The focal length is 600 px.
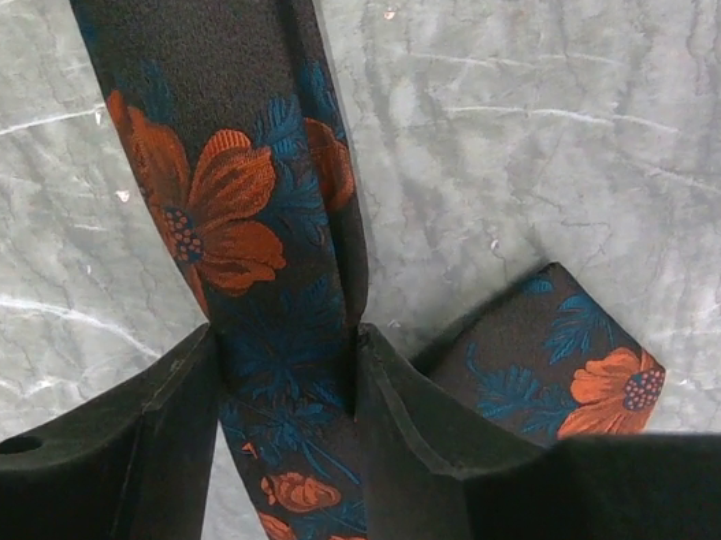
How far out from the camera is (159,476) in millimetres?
86

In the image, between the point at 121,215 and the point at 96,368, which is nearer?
the point at 121,215

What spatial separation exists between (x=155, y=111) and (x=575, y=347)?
0.114m

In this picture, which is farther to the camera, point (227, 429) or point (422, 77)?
point (227, 429)

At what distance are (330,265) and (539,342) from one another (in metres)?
0.058

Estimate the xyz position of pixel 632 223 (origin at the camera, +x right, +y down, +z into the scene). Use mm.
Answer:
(63, -11, 144)

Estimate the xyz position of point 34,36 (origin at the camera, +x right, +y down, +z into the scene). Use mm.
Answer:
(-63, -45, 108)

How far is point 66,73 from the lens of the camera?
0.112 meters

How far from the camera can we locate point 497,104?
125mm

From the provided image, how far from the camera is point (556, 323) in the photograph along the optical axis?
15.0 centimetres

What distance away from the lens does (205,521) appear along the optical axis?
19.1 centimetres

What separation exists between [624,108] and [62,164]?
12.0cm

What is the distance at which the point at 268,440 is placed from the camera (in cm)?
15.3

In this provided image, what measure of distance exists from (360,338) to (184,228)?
1.80 inches

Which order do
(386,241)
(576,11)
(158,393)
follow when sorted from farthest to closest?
(386,241) > (576,11) > (158,393)

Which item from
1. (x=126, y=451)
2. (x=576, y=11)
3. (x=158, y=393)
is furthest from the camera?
(x=576, y=11)

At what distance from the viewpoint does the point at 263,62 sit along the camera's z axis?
0.109m

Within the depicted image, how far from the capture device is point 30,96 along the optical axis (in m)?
0.113

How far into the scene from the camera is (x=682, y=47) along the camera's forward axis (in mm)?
122

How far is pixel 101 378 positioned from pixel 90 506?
10.4 centimetres

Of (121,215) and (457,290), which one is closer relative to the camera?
(121,215)

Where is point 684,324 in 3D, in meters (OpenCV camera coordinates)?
(0.084, 0.014, 0.162)

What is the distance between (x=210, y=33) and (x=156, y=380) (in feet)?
0.208
